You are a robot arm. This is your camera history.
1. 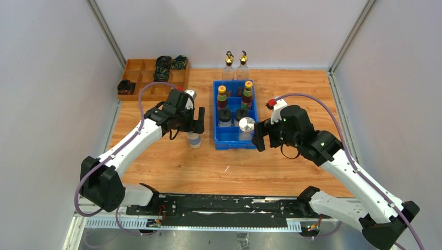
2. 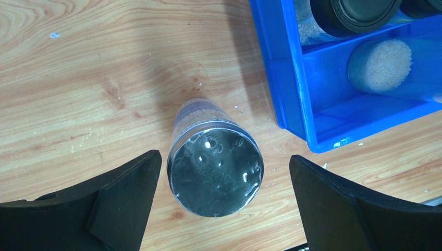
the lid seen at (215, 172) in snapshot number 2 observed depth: 5 inches
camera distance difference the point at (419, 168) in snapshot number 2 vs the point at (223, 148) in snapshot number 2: 9 inches
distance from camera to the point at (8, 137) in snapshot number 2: 9 inches
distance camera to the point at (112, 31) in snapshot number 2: 9 inches
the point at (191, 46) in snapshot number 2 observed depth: 10 inches
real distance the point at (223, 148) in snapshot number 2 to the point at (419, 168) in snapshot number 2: 15 inches
